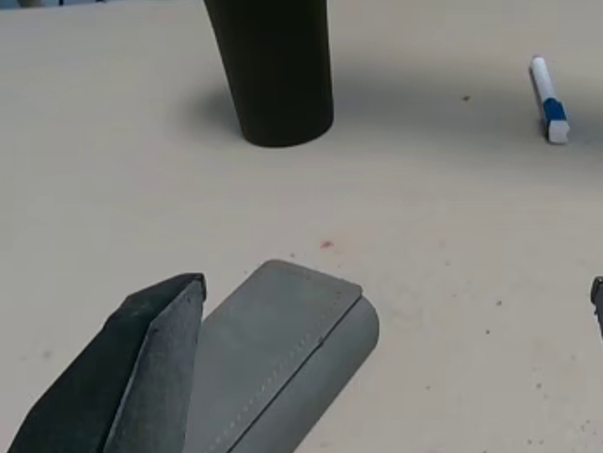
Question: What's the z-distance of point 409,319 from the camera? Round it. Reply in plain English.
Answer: Point 409,319 sits about 28 cm away.

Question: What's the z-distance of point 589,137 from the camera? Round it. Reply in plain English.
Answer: Point 589,137 sits about 38 cm away.

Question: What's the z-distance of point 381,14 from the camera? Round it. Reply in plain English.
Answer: Point 381,14 sits about 59 cm away.

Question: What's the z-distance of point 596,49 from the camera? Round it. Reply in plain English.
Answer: Point 596,49 sits about 47 cm away.

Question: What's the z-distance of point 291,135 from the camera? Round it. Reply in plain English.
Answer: Point 291,135 sits about 41 cm away.

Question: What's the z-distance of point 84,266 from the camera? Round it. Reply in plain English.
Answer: Point 84,266 sits about 35 cm away.

